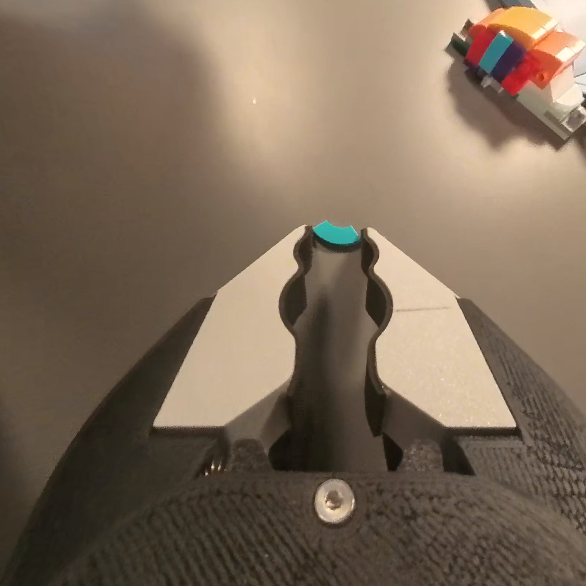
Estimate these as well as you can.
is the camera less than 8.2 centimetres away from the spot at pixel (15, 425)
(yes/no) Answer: no
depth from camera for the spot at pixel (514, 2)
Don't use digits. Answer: sixteen centimetres
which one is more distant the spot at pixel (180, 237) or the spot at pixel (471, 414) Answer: the spot at pixel (180, 237)
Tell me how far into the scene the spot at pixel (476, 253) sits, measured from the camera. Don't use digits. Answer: fourteen centimetres
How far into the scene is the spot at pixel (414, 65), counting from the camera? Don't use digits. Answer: seventeen centimetres
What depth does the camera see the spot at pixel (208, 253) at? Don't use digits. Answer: sixteen centimetres
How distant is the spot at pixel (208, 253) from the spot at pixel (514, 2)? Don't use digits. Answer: twenty-one centimetres
